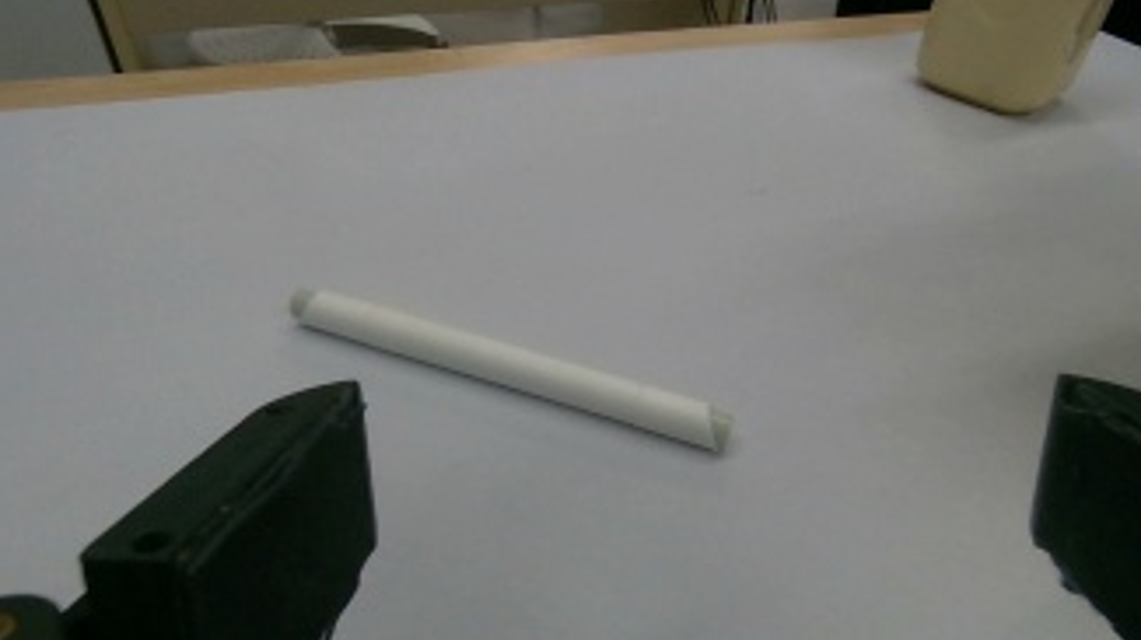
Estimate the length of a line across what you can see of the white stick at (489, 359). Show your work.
Real span ≈ 14.6 cm
Endpoints: (292, 299), (730, 433)
Span in pixels = sqrt((730 - 292)^2 + (433 - 299)^2) = 458 px
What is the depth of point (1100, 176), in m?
0.39
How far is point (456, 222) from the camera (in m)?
0.31
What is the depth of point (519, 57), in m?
0.48
